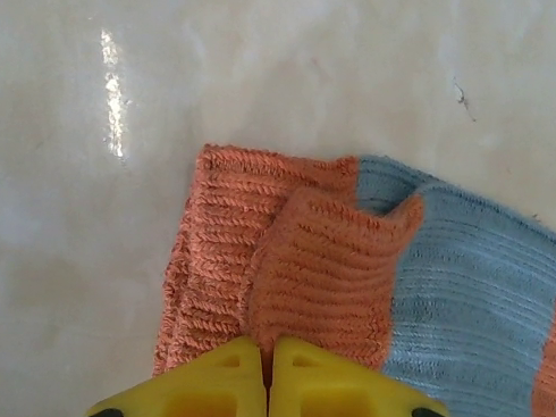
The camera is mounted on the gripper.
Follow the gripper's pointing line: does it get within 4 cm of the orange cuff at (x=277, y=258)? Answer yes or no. yes
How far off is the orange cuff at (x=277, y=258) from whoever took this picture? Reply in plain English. The depth is 9.2 cm.
